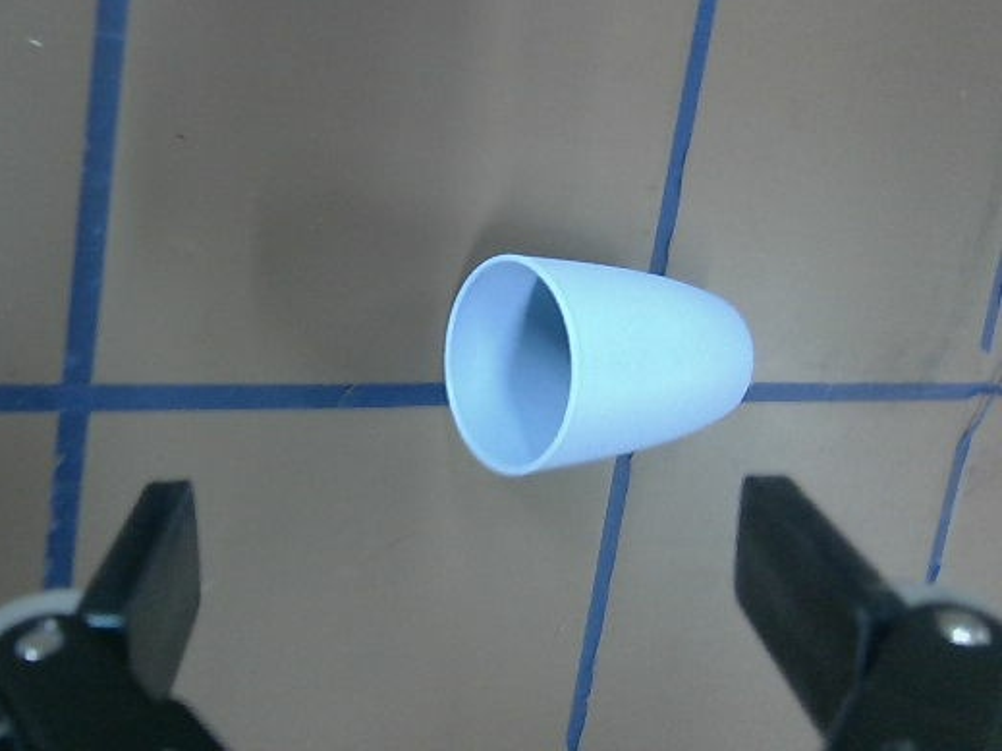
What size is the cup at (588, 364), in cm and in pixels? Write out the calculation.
Real size ≈ 12.1 cm
Edges: (445, 364), (751, 364)
Apparent size = 751 - 445 = 306 px
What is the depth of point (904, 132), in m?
0.450
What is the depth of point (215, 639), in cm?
34.5
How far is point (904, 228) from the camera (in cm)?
46.3
